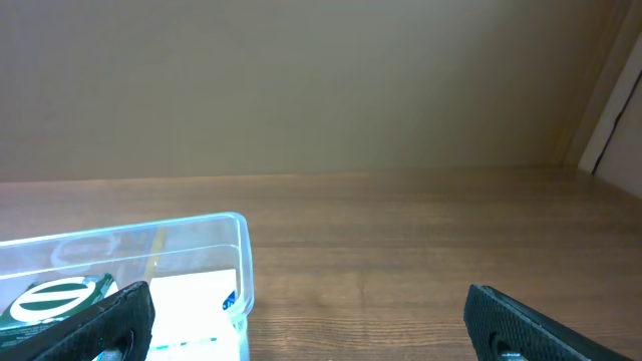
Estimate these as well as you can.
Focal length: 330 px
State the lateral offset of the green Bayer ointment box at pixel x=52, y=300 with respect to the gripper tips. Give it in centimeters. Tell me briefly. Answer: About 21.7 cm left, I think.
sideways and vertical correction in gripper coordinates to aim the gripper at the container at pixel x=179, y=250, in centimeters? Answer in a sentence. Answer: The alignment correction needed for the container at pixel x=179, y=250 in the gripper's own frame is 14.3 cm left and 13.2 cm down.
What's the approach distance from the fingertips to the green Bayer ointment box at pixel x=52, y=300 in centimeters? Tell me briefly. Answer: 12.4 cm in the pointing direction.
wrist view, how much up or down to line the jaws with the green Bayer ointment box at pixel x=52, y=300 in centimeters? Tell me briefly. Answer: Just 12.7 cm down.
